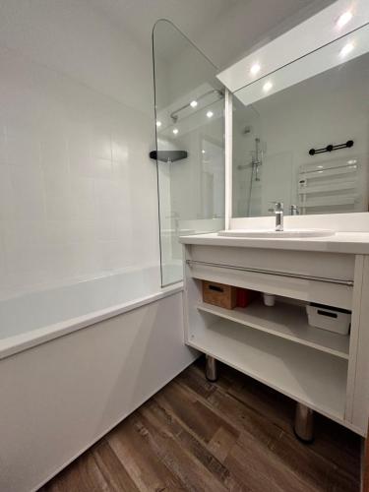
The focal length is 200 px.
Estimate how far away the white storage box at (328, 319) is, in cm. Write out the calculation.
Endpoints: (306, 313), (350, 323)
Real size ~ 20.7 cm
Apparent size = sqrt((350 - 306)**2 + (323 - 313)**2) = 45 px
Distance = focal length * real size / apparent size = 200 * 20.7 / 45 = 92.0 cm
